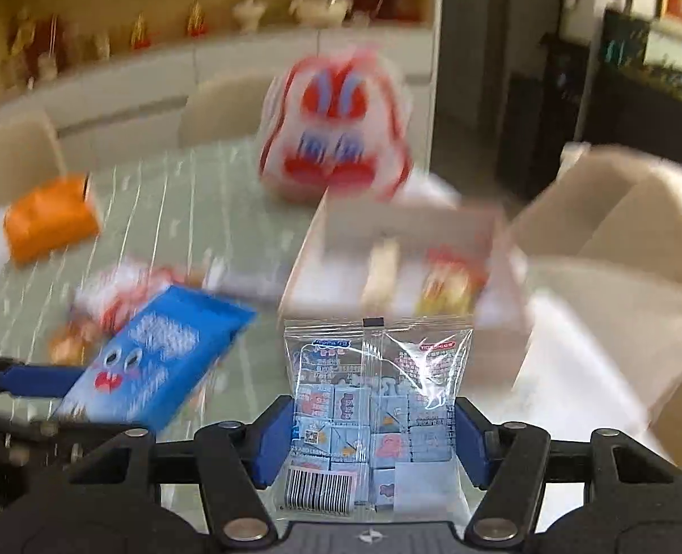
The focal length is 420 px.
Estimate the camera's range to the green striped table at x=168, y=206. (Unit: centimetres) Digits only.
60.3
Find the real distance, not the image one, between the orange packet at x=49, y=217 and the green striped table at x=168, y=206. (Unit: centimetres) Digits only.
18.9
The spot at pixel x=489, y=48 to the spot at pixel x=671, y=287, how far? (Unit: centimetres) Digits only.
301.3
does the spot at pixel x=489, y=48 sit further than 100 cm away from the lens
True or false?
True
